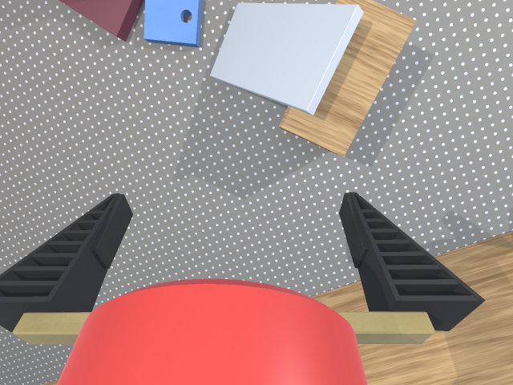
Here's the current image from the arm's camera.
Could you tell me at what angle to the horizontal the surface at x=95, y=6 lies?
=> 0 deg
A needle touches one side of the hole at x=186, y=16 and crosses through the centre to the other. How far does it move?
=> 15 mm
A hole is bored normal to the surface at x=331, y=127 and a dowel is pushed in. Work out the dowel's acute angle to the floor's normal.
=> 0 deg
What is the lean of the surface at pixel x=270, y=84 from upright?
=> 48 deg
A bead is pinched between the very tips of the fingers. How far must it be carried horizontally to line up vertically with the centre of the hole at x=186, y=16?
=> 201 mm
